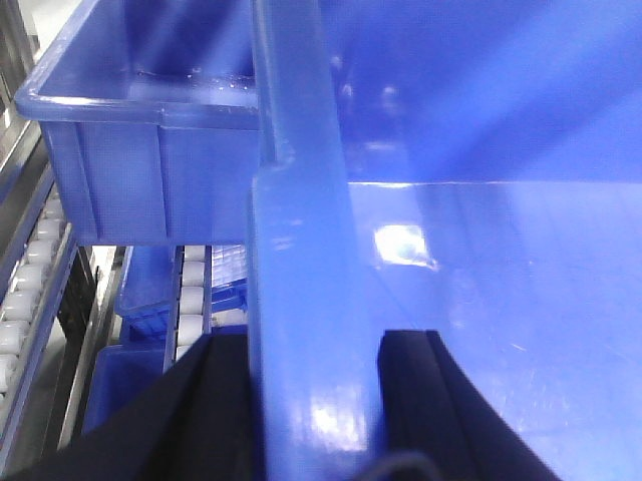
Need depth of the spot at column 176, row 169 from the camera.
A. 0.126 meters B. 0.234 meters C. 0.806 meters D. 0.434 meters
D.
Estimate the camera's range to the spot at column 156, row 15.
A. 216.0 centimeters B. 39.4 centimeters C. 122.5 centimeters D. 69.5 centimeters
D.
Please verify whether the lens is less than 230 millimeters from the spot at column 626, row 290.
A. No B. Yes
A.
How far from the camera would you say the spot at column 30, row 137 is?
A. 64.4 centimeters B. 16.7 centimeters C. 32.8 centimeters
A.
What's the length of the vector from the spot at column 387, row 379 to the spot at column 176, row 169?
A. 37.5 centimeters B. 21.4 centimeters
A.
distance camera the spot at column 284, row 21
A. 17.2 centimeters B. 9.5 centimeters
A.
